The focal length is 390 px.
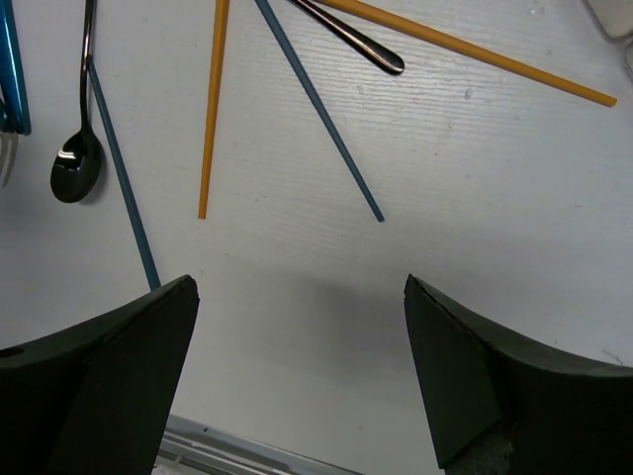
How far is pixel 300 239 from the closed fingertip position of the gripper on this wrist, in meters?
0.124

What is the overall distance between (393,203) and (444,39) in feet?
0.332

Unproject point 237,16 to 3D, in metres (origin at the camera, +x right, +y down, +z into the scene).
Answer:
(-0.051, -0.147, 0.249)

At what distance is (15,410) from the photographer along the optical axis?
0.060 meters

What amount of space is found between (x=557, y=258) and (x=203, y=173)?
0.790ft

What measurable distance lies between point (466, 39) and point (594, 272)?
0.529 feet

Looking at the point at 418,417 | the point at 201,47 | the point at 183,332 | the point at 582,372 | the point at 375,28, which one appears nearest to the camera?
the point at 582,372

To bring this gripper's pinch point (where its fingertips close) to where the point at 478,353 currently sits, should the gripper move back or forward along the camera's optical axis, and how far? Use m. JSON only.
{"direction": "back", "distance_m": 0.065}

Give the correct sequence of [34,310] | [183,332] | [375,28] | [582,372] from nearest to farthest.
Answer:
[582,372] < [183,332] < [375,28] < [34,310]

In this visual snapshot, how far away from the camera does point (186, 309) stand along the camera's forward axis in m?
0.138

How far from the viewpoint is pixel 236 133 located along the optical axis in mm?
266

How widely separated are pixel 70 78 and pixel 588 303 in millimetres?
390

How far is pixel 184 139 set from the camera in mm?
275

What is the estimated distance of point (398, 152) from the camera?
246 millimetres

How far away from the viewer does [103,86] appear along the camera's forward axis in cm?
27.9

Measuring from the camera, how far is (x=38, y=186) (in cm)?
31.0

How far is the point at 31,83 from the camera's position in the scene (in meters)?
0.291

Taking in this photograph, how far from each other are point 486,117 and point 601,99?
0.199ft

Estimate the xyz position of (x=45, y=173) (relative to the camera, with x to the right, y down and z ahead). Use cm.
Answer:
(-21.7, -5.6, 30.6)

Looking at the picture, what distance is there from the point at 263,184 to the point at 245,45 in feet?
0.299

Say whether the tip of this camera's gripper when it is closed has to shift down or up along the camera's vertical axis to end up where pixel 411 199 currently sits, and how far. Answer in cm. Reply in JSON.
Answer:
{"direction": "up", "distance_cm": 4.5}

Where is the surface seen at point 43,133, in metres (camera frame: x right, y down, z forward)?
(-0.213, -0.086, 0.298)

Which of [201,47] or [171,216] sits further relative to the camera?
[171,216]

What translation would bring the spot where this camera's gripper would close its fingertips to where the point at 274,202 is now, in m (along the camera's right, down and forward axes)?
(-0.023, -0.045, 0.121)

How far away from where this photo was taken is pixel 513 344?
8.4 cm

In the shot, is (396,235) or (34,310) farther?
(34,310)
